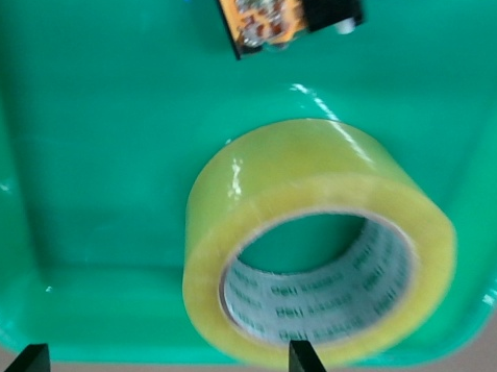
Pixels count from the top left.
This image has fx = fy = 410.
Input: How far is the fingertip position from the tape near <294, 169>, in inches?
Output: Approximately 3.4 in
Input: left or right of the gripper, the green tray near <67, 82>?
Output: Left
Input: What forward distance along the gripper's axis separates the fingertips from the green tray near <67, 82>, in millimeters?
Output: Approximately 8 mm
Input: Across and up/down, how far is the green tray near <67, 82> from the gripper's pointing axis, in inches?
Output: 1.7 in left, then 4.3 in up
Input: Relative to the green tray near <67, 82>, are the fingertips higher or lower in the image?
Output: Lower
